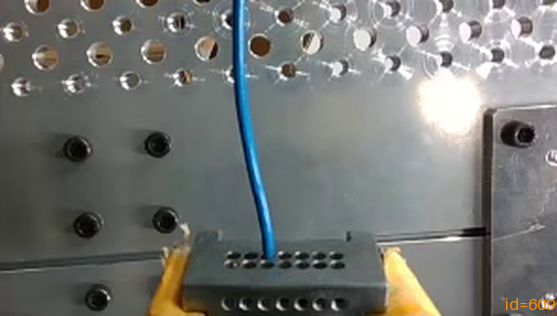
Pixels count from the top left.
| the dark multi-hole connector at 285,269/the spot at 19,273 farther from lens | The spot at 19,273. |
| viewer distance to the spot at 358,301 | 11.0 cm. |
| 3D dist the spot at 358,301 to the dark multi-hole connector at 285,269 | 1.6 cm. |
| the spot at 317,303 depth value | 11.0 cm. |
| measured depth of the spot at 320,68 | 22.0 cm. |
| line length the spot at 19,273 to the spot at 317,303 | 16.1 cm. |
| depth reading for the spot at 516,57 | 22.3 cm. |
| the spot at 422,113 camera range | 22.4 cm. |
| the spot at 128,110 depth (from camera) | 21.8 cm. |
